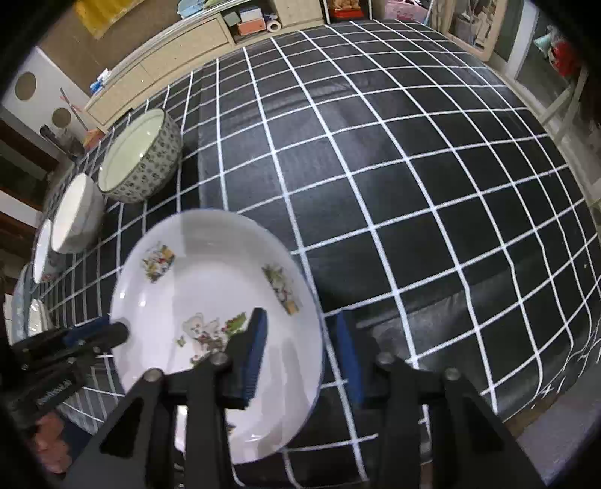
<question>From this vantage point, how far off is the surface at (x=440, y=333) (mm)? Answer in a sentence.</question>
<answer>The surface at (x=440, y=333) sits 127 mm from the camera.</answer>
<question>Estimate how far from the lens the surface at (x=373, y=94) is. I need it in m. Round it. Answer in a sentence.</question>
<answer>From where the picture was taken, the surface at (x=373, y=94) is about 0.19 m away.</answer>
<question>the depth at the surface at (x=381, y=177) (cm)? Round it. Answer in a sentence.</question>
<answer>The surface at (x=381, y=177) sits 16 cm from the camera.</answer>
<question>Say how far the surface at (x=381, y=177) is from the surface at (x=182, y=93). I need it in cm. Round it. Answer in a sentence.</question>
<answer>Going straight from the surface at (x=381, y=177) to the surface at (x=182, y=93) covers 35 cm.</answer>
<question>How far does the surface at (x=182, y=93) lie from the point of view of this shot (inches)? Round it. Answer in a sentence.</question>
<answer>The camera sees the surface at (x=182, y=93) at a depth of 11 in.</answer>
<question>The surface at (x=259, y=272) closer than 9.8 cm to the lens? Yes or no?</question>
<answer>no</answer>
